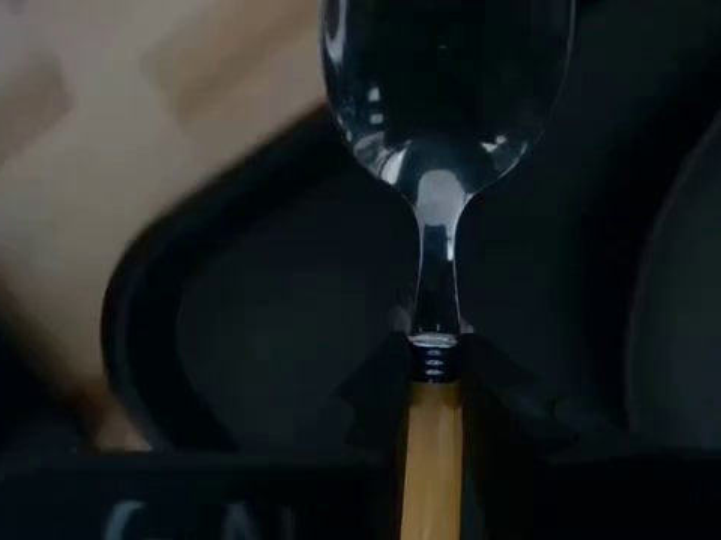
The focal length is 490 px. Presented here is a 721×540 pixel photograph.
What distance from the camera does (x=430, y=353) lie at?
0.329ft

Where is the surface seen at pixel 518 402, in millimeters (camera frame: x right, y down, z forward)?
(23, 20, 70)

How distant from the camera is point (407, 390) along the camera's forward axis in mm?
81

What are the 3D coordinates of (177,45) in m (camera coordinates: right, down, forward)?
(-0.067, -0.082, 0.183)

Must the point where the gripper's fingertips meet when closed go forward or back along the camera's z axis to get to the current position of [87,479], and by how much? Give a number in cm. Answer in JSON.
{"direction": "back", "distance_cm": 7.4}

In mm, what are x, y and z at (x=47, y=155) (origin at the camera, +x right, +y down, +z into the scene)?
(-122, -45, 198)

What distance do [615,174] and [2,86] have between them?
0.765 ft

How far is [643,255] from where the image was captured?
179 mm

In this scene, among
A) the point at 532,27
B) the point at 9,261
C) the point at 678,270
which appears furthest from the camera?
the point at 9,261

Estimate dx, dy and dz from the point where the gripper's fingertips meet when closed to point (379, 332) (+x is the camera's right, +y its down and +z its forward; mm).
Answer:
(-10, 5, 90)

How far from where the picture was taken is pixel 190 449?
20.5 cm

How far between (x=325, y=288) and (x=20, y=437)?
5.58 inches

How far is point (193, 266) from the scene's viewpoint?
0.638 feet

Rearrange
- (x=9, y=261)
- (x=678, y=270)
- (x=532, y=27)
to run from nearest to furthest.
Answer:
(x=532, y=27) → (x=678, y=270) → (x=9, y=261)

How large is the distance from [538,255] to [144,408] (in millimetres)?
165

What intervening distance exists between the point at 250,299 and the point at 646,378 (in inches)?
6.51

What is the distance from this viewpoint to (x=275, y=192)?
0.183m

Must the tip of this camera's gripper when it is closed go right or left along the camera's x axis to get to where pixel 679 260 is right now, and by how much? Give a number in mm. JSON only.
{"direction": "right", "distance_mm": 105}

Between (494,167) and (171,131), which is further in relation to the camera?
(171,131)

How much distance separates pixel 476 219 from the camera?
0.183 meters

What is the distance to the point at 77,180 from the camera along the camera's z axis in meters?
0.199

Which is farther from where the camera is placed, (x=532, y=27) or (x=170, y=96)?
(x=170, y=96)

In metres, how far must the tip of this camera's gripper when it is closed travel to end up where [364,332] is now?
0.092

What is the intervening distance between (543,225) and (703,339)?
81 mm

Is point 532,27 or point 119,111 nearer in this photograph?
point 532,27

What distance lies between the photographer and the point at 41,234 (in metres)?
0.206
